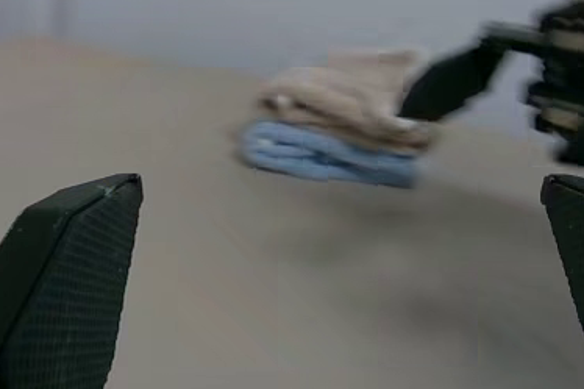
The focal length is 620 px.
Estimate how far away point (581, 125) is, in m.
0.261
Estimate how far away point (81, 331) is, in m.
0.076
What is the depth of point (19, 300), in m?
0.063
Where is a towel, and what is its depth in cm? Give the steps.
Position in the image: (272, 146)
Opposite edges: (242, 138), (414, 181)
Span in the image = √((414 - 242)² + (181 - 138)²) = 177 px
Actual span ≈ 14.2 cm
Depth = focal length · actual span / span in the image = 620 · 14.2 / 177 = 49.7 cm
